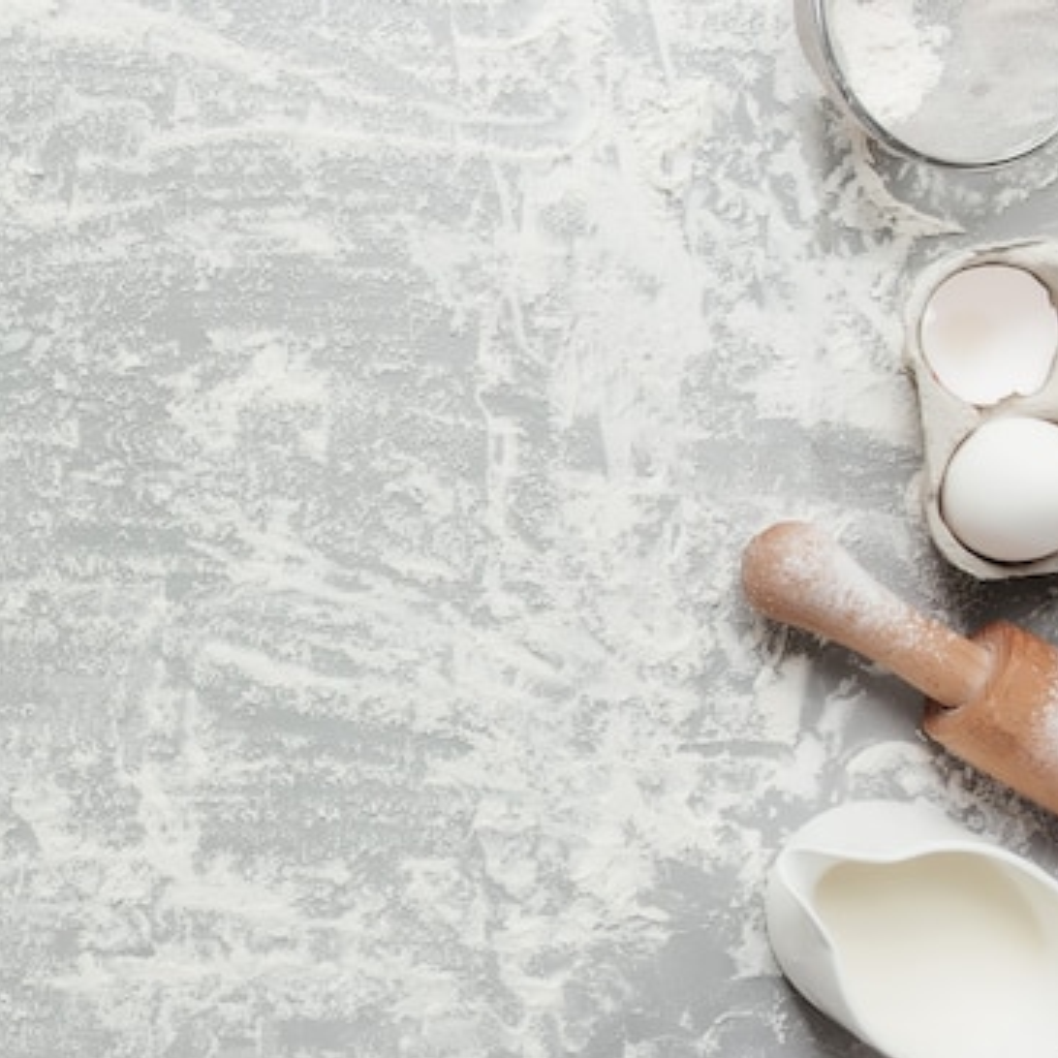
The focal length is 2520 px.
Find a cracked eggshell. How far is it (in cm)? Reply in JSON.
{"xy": [989, 332], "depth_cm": 74.9}
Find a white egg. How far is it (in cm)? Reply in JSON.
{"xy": [1018, 489], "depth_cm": 71.5}
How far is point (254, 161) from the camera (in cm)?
76.6
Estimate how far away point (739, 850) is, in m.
0.761
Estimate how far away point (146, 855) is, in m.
0.759
